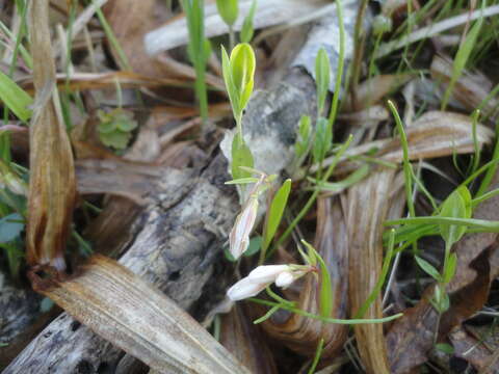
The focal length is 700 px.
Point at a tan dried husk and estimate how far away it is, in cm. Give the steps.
Position in the image: (423, 140)
Endpoints: (311, 167), (490, 130)
Size in pixels = sqrt((490 - 311)^2 + (167 - 130)^2) = 183 px
Real size: about 8.0 cm
Depth = focal length * real size / size in pixels = 700 * 8.0 / 183 = 30.6 cm
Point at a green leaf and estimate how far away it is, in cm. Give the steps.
Position in the image: (322, 283)
Endpoints: (306, 241), (330, 316)
Size in pixels = sqrt((330 - 306)^2 + (316 - 241)^2) = 79 px
Real size: about 2.7 cm
Depth = focal length * real size / size in pixels = 700 * 2.7 / 79 = 23.9 cm
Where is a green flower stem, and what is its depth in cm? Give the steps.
Position in the image: (325, 318)
Endpoints: (248, 299), (402, 315)
Size in pixels = sqrt((402 - 248)^2 + (315 - 299)^2) = 155 px
Real size: about 5.3 cm
Depth = focal length * real size / size in pixels = 700 * 5.3 / 155 = 23.9 cm
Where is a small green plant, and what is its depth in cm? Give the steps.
Position in the image: (239, 101)
Endpoints: (239, 44), (240, 178)
Size in pixels = sqrt((240 - 239)^2 + (178 - 44)^2) = 134 px
Real size: about 4.4 cm
Depth = focal length * real size / size in pixels = 700 * 4.4 / 134 = 23.0 cm
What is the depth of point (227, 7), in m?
0.30
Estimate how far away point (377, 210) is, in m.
0.29
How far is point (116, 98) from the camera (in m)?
0.36
